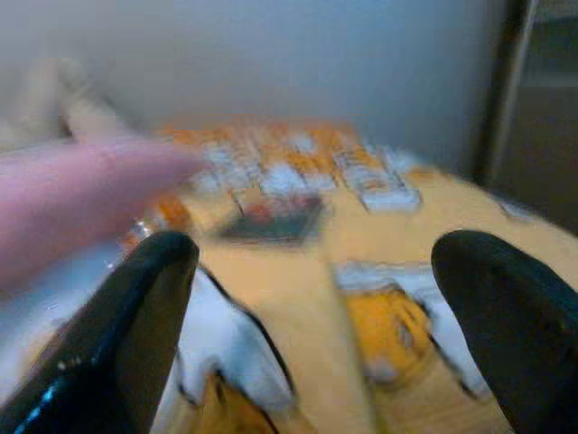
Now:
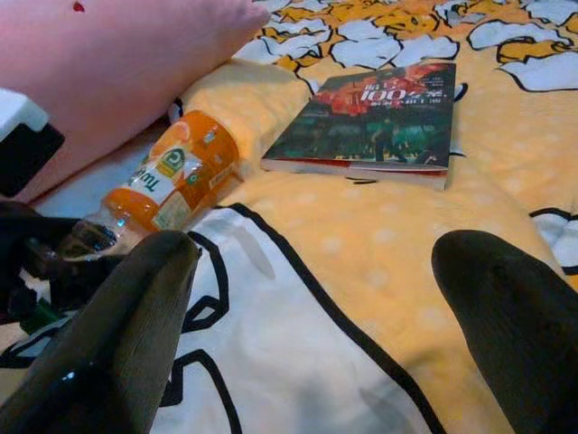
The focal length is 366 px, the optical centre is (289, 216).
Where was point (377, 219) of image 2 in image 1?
[257, 265]
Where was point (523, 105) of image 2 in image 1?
[363, 214]
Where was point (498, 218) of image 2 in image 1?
[317, 262]
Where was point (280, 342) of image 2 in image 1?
[201, 320]
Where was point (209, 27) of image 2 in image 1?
[173, 167]
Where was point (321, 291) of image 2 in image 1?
[224, 296]
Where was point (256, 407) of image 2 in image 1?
[186, 350]
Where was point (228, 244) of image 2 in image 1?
hidden
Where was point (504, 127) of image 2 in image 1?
[349, 226]
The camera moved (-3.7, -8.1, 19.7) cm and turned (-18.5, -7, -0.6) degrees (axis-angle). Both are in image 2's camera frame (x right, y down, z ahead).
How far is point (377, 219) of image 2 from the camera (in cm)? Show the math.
Same point in image 1: (257, 265)
Lens distortion: small
Without the rotation = (257, 265) rotated by (18.5, 7, 0.6) degrees = (302, 145)
Shift in x = 302 - 377 = -75 px
Pixels from centre = 302 - 289 = 13 px
Depth = (focal length · move right - pixels from centre · move ahead) / shift = (366 · (-3.7) - 13 · 19.7) / (-75) = (-1354.2 - 256.1) / (-75) = -1610.3 / (-75) = 21.5 cm
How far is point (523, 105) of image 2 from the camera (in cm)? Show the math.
Same point in image 1: (363, 214)
Lens distortion: small
Without the rotation = (363, 214) rotated by (18.5, 7, 0.6) degrees = (418, 90)
Shift in x = 418 - 523 = -105 px
Pixels from centre = 418 - 289 = 129 px
Depth = (focal length · move right - pixels from centre · move ahead) / shift = (366 · (-3.7) - 129 · 19.7) / (-105) = (-1354.2 - 2541.3) / (-105) = -3895.5 / (-105) = 37.1 cm
